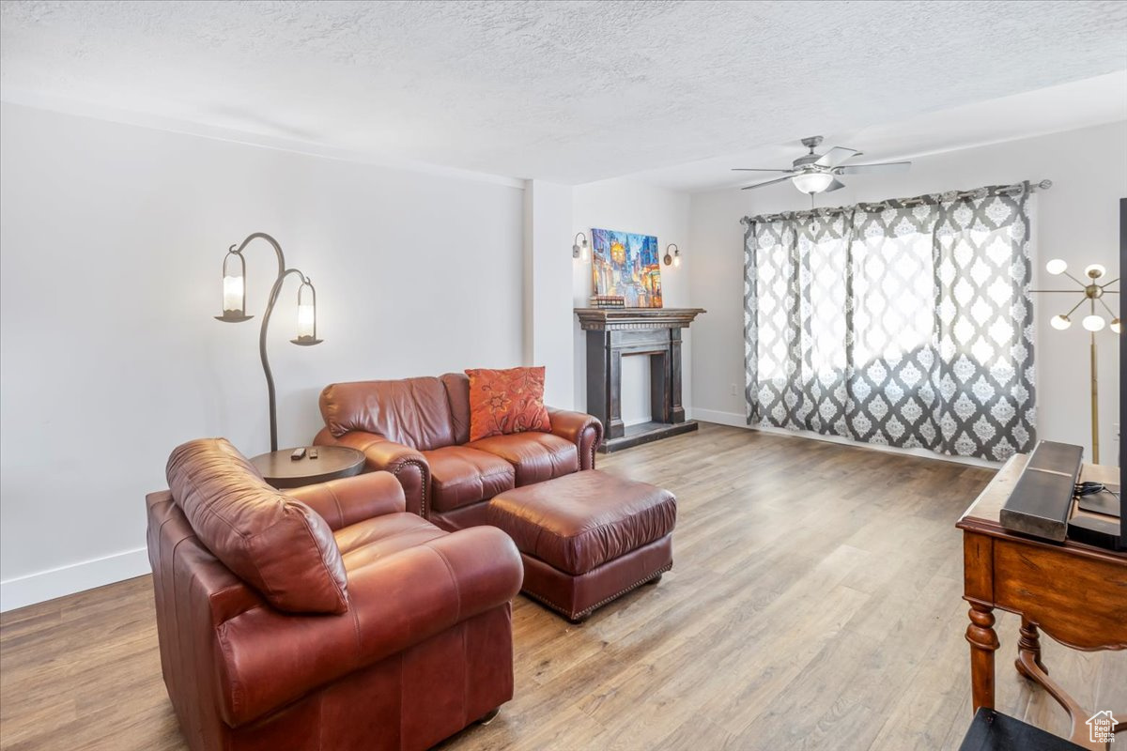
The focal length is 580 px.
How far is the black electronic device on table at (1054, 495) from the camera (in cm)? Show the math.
Edges: (999, 511), (1119, 510)
Actual size ≈ 28.9 cm
Apparent size = √((1119 - 999)² + (511 - 510)²) = 120 px
Distance = focal length · actual size / apparent size = 580 · 28.9 / 120 = 139.7 cm
